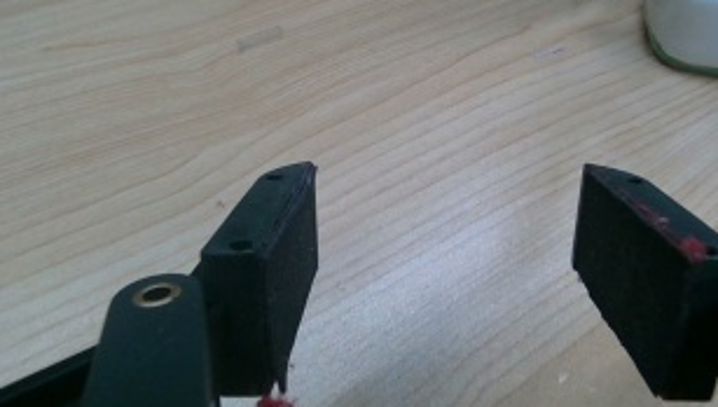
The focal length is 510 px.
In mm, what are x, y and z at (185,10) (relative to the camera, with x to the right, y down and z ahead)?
(-81, -91, 240)

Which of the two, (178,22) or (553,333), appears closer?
(553,333)

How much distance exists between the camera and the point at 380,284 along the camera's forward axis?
0.472 ft

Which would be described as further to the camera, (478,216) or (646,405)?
(478,216)

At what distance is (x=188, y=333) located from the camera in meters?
0.061

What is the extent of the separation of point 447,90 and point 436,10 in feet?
0.199

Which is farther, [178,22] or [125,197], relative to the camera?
[178,22]

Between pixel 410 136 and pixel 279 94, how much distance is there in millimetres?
55

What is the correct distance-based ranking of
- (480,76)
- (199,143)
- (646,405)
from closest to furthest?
(646,405) < (199,143) < (480,76)

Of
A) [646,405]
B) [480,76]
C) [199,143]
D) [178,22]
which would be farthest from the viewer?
[178,22]

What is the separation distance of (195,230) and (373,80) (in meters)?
0.091

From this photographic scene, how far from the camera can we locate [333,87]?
0.200 meters

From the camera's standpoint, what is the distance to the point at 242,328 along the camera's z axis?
0.242 ft

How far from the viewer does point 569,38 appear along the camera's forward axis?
0.219 metres

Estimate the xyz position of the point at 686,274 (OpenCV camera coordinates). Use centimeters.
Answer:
(4.4, 1.0, 6.5)

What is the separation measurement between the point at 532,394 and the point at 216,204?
0.107 m

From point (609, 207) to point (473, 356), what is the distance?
0.198 ft

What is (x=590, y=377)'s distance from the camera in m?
0.125

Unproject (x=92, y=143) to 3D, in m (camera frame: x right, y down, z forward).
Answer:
(-0.093, -0.021, 0.184)

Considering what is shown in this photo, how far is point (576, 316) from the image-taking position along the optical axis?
0.443 feet

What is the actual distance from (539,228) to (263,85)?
118 mm

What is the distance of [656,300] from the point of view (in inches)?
2.86

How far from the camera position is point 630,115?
18.5cm
